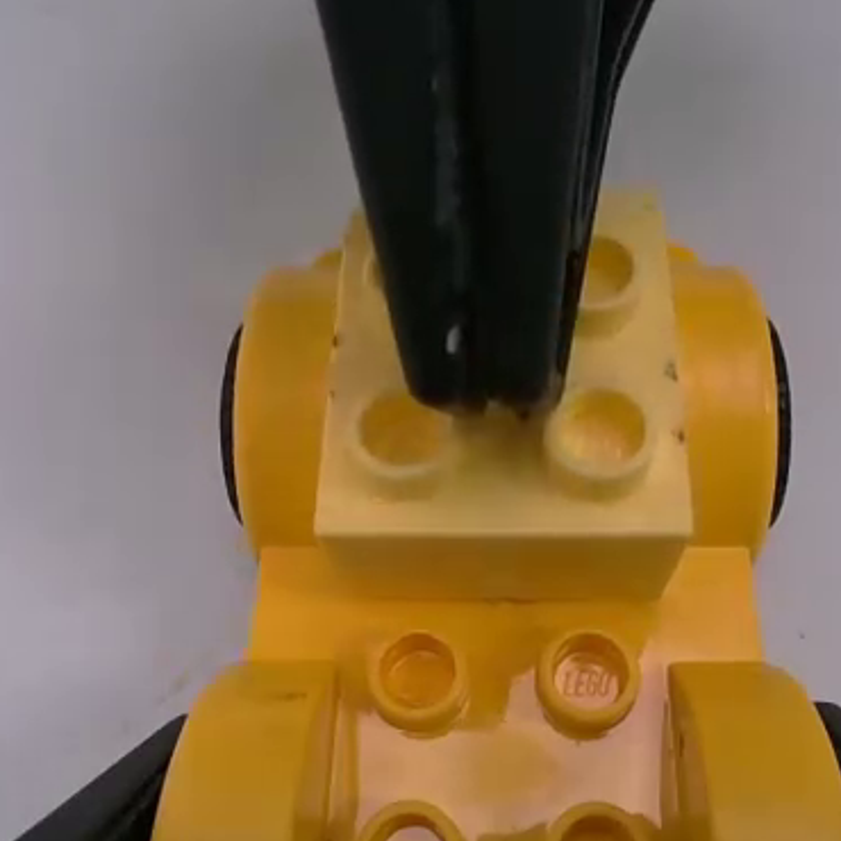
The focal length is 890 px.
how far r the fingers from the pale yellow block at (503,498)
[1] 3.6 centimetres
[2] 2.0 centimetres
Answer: 1
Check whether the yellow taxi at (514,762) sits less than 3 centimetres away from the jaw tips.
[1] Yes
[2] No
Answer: 1
